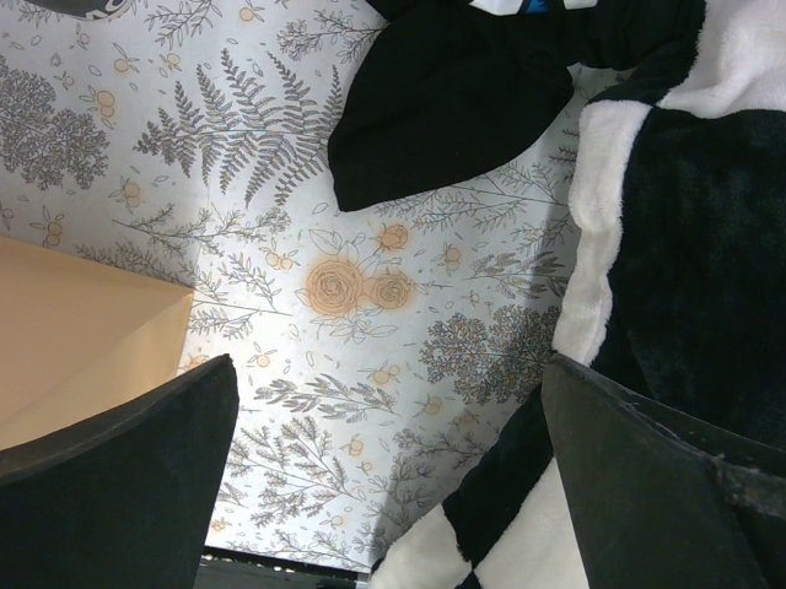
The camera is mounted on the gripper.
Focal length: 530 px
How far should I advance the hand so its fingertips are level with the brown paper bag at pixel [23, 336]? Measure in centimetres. 5.2 cm
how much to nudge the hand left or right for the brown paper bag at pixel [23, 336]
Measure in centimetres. left 15.8 cm
